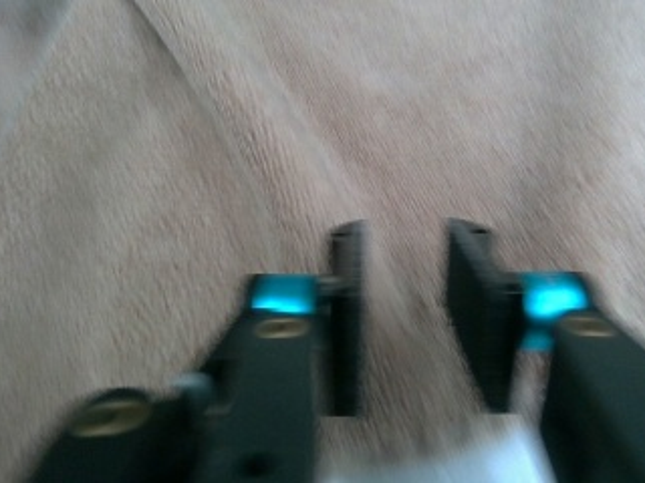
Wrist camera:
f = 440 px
The point at (x=492, y=276) is how far from the point at (x=637, y=29) in inches?
approx. 6.1 in
Report the depth value at the point at (x=492, y=276). [inches]
approx. 3.1 in
The point at (x=420, y=262) from the point at (x=287, y=310), distance in inches?
approx. 2.3 in
Does the point at (x=637, y=29) lie farther from the camera than the point at (x=420, y=262)? Return a boolean.
true
Which is nearer in depth, the point at (x=500, y=155) or the point at (x=13, y=457)?
the point at (x=13, y=457)
How far back from the lens is the point at (x=490, y=137) in inches?
approx. 6.2 in
Measure the straight-line distance from the point at (x=490, y=137) to the point at (x=13, y=457). [inches]
approx. 6.7 in
